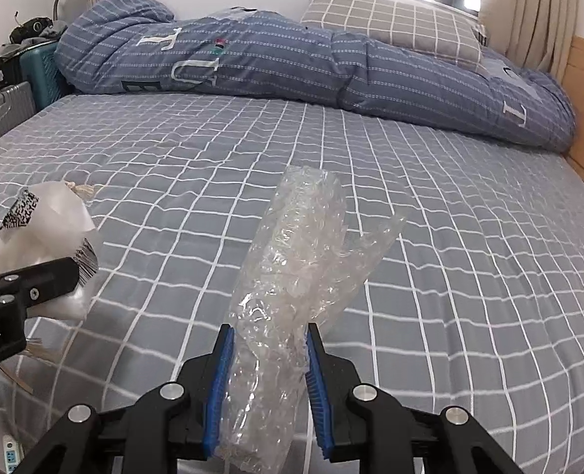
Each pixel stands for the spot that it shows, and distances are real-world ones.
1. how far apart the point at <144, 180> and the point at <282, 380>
38.2 cm
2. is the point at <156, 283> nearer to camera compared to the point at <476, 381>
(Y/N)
N
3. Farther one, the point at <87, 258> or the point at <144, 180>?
the point at <144, 180>
